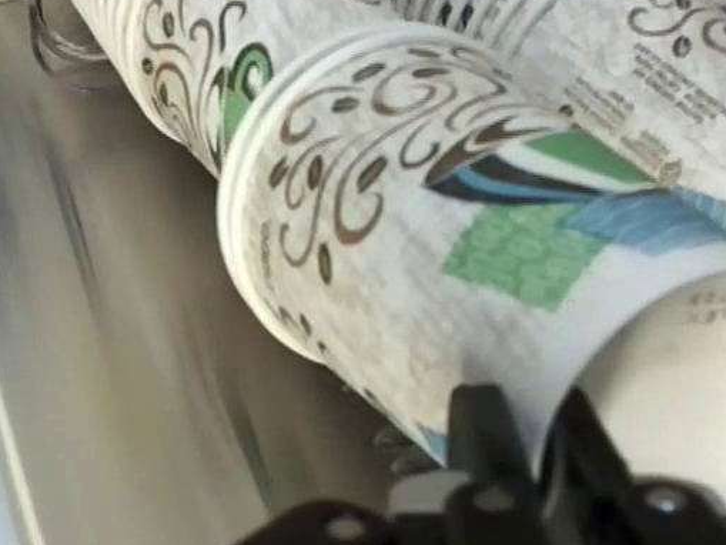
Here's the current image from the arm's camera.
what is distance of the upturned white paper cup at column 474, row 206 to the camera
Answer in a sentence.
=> From the viewpoint of this photo, the upturned white paper cup at column 474, row 206 is 0.187 metres away.
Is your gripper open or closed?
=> Nearly closed, at a rim
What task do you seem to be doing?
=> Picking up a paper cup
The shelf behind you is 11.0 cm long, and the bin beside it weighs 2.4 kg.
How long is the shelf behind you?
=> 11.0 cm
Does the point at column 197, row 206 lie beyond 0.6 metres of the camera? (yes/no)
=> No
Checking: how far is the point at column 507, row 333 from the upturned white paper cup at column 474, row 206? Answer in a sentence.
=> Going straight from the point at column 507, row 333 to the upturned white paper cup at column 474, row 206 covers 0.027 metres.
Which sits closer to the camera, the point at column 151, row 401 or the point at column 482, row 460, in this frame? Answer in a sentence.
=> In this photo, of the point at column 151, row 401 and the point at column 482, row 460, the one closer to the camera is the point at column 482, row 460.
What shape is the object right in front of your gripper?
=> It is a round, hollow form that tapers along its length.
